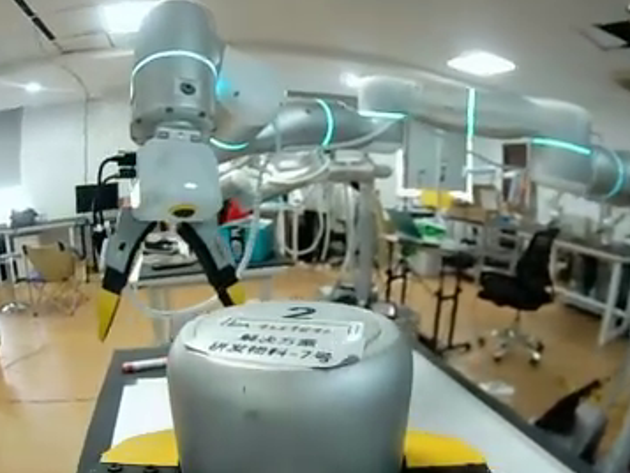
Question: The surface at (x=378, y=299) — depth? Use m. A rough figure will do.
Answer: Roughly 2.58 m

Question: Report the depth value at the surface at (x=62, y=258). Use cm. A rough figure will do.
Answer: Roughly 280 cm

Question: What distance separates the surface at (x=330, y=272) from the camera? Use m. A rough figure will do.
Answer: Roughly 4.36 m

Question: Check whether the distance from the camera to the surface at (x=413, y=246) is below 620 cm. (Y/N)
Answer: Y

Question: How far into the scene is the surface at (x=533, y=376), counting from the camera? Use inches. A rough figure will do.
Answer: Roughly 77 in

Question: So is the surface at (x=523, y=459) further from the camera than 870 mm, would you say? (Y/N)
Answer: N

